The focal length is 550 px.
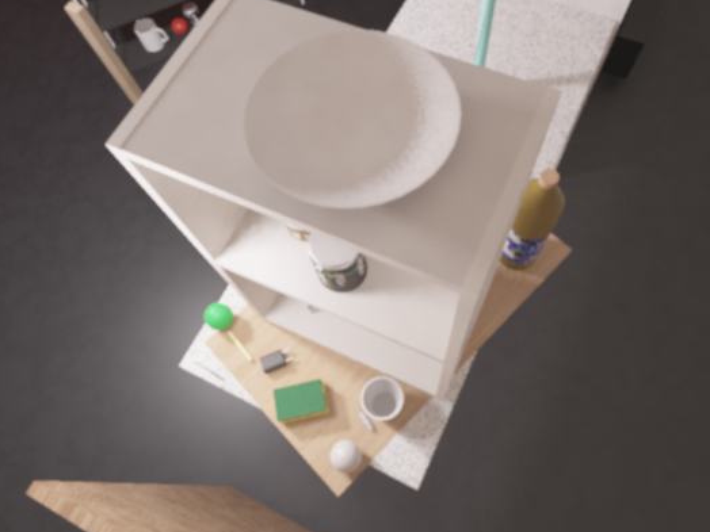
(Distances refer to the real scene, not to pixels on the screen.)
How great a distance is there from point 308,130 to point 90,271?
6.135ft

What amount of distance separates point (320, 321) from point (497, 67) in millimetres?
787

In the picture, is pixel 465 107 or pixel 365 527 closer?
pixel 465 107

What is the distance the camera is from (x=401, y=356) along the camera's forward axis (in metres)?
1.09

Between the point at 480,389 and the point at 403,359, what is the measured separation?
0.86 meters

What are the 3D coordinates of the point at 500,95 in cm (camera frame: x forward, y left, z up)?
(56.8, -15.4, 18.0)

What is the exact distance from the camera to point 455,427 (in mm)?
1812

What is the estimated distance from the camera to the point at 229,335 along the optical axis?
115.5cm

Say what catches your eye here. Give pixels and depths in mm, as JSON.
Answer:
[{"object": "plate", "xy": [351, 119], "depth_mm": 569}, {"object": "ball", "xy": [346, 456], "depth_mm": 995}, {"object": "sponge", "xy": [300, 401], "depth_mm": 1062}]

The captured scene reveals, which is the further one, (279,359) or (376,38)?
(279,359)

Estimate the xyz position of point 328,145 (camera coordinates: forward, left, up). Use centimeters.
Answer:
(56.0, 2.7, 12.3)

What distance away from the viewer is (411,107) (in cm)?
56.8

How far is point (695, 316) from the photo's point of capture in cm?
186.6

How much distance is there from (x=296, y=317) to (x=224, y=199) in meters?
0.39

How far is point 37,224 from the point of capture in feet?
7.44

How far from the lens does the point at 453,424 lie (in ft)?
5.96

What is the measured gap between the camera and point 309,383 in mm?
1073
